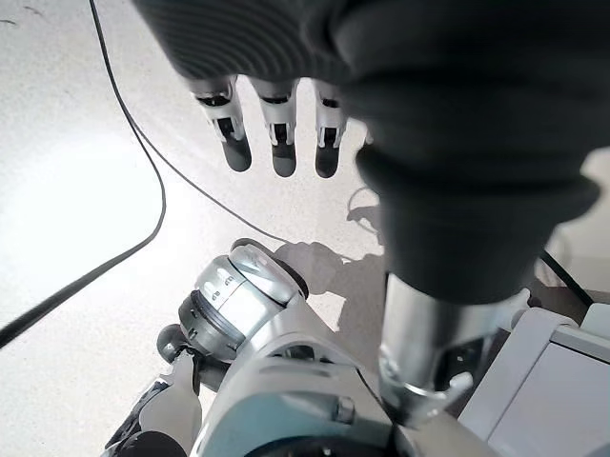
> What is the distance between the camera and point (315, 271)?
25.6 in
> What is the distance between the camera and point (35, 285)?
20.9 in
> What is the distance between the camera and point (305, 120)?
25.5 in
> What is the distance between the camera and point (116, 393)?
21.9 in
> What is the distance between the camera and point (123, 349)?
22.0 in
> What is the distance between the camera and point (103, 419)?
21.7 in
